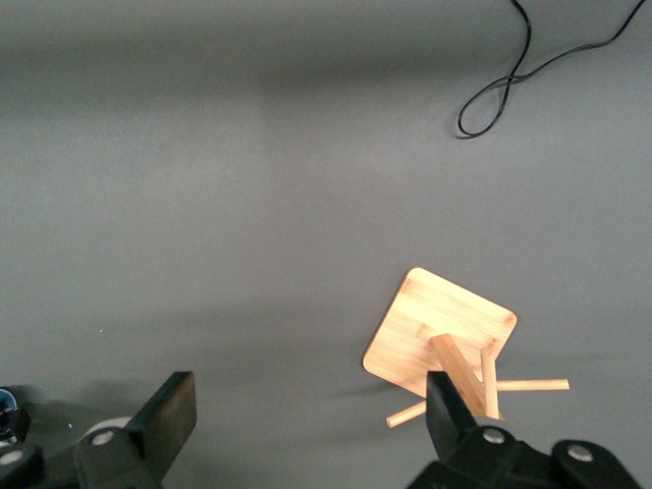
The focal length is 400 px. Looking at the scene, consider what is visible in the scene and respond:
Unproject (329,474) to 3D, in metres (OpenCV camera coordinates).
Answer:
(0.001, 0.339, 0.581)

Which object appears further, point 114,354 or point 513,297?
point 114,354

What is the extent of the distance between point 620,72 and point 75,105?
0.707m

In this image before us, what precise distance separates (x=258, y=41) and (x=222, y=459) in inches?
23.38

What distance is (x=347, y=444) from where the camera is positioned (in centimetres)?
57.3

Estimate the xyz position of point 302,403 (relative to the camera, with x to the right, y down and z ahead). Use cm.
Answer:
(-3.9, 22.8, 56.8)

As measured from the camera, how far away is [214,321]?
1.828 ft

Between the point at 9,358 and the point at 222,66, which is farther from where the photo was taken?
the point at 9,358

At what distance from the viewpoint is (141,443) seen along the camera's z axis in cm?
11.3

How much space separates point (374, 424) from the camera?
567mm

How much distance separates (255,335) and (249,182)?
0.213 meters

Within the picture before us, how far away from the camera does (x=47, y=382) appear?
1.911 ft

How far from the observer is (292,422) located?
22.53 inches

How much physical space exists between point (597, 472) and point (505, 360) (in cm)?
50.3

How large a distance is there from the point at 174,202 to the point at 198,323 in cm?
17.3

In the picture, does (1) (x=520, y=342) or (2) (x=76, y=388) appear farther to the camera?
(2) (x=76, y=388)

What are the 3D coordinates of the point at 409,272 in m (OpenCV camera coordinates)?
(0.107, 0.035, 0.528)

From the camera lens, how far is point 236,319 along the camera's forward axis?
0.555 m

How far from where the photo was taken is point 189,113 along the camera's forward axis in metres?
0.520

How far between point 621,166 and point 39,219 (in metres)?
0.790

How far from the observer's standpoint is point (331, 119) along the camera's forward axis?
0.513m
